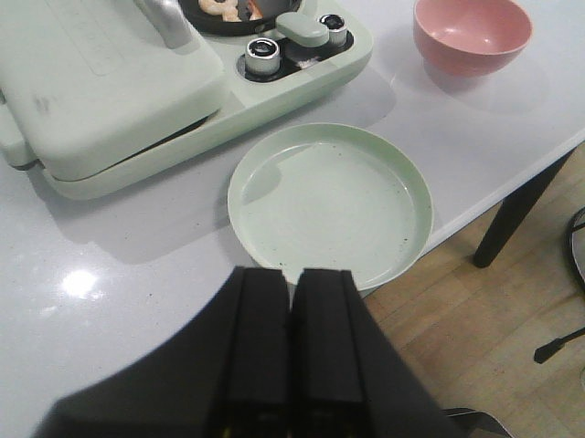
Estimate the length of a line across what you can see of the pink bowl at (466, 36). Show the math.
Real size ≈ 13.1 cm
Edge pixels: (414, 38), (528, 38)
Size in pixels = 528 − 414 = 114 px
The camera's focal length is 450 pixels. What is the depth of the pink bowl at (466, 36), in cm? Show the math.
Depth = focal length × real size ÷ size in pixels = 450 × 13.1 ÷ 114 = 51.7 cm
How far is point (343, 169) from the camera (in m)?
0.446
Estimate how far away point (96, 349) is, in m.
0.341
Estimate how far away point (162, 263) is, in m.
0.383
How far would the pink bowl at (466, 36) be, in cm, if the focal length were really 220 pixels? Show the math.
Depth = focal length × real size ÷ size in pixels = 220 × 13.1 ÷ 114 = 25.3 cm
